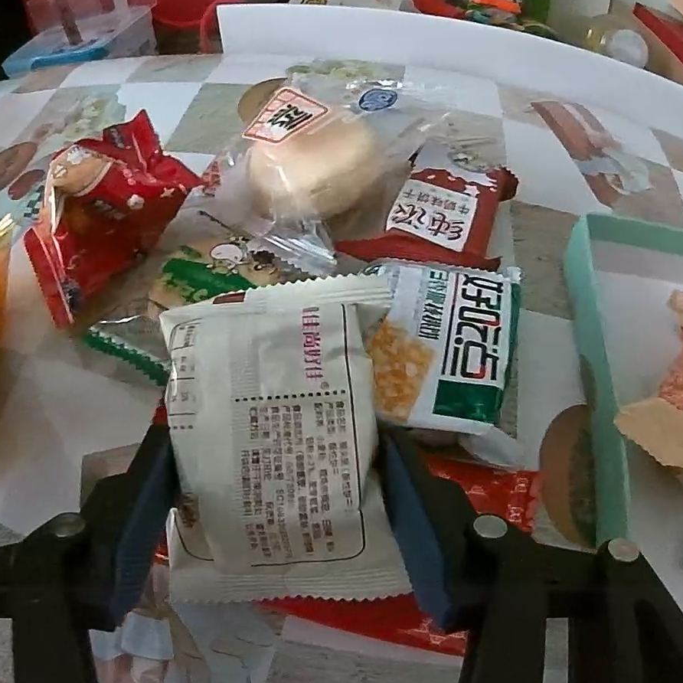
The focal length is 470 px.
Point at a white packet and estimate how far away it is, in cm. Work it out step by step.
Pixel: (271, 415)
Opposite edges: (174, 450), (377, 436)
Size in pixels = √((377 − 174)² + (450 − 436)²) = 203 px
Physical size ≈ 4.8 cm
Distance = focal length × physical size ÷ size in pixels = 470 × 4.8 ÷ 203 = 11.1 cm
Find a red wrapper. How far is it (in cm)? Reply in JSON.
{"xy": [113, 191], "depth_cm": 15.9}
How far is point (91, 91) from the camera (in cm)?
28.8
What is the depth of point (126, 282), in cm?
18.9
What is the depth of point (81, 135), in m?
0.26
